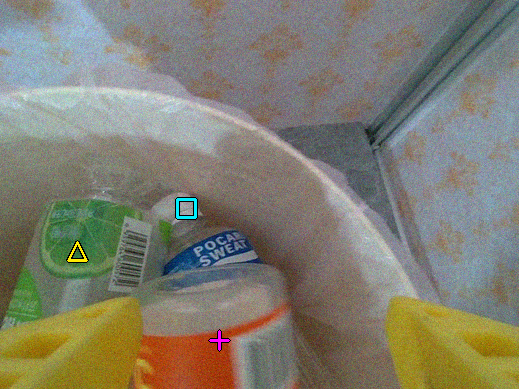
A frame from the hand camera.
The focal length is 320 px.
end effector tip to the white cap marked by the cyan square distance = 12.0 cm
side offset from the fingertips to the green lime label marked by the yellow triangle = Left 8.0 cm
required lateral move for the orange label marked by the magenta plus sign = Left
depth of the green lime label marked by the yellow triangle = 13.4 cm
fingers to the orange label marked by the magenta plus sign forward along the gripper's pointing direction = 1.4 cm
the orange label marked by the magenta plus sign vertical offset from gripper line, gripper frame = Down 3.1 cm
